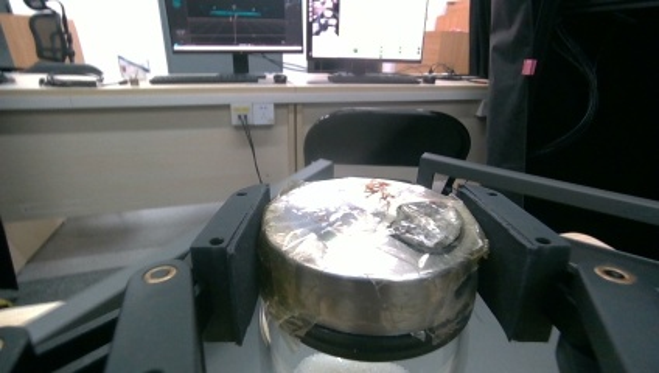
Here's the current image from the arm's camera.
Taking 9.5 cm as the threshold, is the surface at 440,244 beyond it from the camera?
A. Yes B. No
B
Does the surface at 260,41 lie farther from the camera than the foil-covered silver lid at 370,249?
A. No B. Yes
B
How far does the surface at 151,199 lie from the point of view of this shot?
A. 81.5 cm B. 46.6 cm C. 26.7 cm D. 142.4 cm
D
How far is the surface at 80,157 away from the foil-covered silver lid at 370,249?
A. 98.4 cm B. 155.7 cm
B
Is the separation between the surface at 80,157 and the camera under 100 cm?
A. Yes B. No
B
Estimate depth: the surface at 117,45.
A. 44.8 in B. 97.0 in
B
